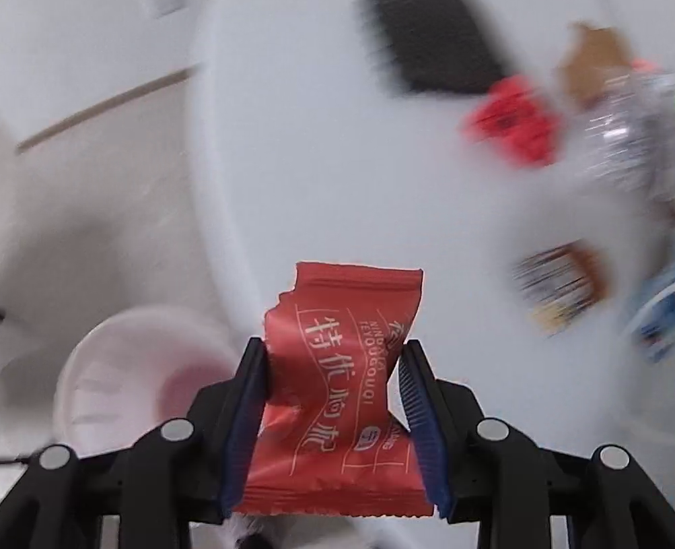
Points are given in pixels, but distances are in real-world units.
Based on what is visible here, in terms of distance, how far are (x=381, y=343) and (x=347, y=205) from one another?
0.466ft

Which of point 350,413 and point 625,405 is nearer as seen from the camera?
point 350,413

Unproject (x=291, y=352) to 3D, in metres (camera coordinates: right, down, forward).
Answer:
(-0.012, 0.021, 0.108)

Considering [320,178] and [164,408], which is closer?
[320,178]

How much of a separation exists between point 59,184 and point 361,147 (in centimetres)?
115.1

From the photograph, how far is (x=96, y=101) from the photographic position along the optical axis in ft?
3.486

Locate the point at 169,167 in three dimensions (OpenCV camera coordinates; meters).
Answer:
(-0.466, -0.293, 1.056)

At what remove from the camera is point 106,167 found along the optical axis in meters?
1.041

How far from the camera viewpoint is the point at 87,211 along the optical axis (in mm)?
998

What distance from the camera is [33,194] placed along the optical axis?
3.272 ft

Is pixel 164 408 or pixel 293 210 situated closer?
pixel 293 210

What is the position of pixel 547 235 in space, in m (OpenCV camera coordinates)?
(0.135, -0.024, 0.242)

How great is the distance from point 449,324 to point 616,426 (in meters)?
0.136

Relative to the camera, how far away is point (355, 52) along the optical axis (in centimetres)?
27.5

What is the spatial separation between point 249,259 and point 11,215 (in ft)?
4.009

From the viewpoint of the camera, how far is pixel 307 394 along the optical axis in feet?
0.350

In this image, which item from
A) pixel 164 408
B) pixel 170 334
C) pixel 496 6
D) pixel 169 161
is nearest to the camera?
pixel 496 6

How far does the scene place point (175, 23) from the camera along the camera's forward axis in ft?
3.093

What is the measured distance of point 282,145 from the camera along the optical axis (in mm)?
246

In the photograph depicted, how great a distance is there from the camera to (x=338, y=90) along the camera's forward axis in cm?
26.3

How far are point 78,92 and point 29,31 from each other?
29.5cm

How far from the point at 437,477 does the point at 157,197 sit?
3.627ft

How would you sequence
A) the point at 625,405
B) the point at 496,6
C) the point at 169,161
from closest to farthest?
the point at 625,405 → the point at 496,6 → the point at 169,161
